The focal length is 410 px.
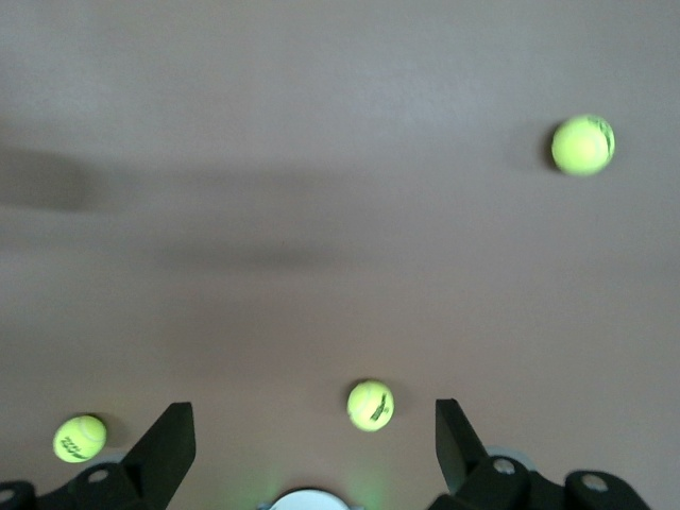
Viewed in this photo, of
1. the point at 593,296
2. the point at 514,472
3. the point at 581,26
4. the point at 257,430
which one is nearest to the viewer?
the point at 514,472

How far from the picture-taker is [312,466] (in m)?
0.694

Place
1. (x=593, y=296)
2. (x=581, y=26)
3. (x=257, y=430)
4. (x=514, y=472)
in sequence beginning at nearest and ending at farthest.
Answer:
(x=514, y=472), (x=581, y=26), (x=593, y=296), (x=257, y=430)

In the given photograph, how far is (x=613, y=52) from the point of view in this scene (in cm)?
49.5

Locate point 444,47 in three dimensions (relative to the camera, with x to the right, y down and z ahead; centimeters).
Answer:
(12.4, -25.5, 49.8)

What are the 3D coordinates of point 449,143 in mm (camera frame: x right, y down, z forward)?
(139, -146, 532)

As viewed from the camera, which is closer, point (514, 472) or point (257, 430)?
point (514, 472)

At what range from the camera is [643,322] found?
600mm

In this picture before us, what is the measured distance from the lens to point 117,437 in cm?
68.2

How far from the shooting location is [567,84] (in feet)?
1.663

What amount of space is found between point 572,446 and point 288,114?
2.236ft

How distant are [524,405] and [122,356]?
636mm

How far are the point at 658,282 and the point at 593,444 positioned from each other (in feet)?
0.944

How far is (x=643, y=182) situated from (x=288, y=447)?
0.659m

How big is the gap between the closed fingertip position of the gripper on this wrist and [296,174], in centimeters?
42.2

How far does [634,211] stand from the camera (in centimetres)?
55.2

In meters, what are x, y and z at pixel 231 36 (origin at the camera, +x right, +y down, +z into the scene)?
(-0.136, -0.269, 0.499)

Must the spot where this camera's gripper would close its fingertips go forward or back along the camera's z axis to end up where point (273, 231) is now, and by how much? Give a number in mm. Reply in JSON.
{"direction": "forward", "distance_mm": 408}

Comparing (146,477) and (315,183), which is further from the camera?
(315,183)

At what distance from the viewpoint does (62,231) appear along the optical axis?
0.577 m

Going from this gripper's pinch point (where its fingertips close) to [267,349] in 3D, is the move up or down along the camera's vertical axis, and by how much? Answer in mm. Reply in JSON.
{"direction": "down", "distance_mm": 81}

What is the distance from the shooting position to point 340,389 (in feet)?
2.119

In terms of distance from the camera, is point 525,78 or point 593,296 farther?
point 593,296

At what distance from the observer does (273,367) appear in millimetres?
636

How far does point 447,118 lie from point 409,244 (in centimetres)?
17.3

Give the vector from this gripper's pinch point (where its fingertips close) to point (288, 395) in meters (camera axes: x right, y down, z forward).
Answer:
(-0.075, 0.161, 0.487)

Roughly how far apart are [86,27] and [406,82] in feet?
1.307
